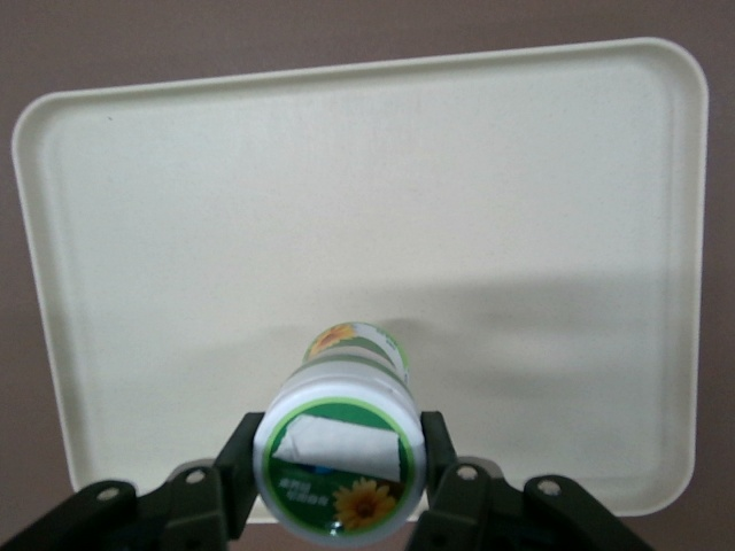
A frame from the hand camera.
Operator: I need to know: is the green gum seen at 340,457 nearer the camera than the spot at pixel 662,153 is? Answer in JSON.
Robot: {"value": true}
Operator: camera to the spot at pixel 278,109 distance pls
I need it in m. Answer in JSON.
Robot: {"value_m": 0.251}
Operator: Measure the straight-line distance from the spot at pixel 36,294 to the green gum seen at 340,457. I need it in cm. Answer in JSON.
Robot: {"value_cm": 25.2}
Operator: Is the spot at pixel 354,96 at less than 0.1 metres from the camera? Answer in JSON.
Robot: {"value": false}
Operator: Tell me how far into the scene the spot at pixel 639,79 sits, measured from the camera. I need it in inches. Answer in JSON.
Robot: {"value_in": 9.3}
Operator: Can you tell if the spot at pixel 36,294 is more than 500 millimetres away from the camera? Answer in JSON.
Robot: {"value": false}
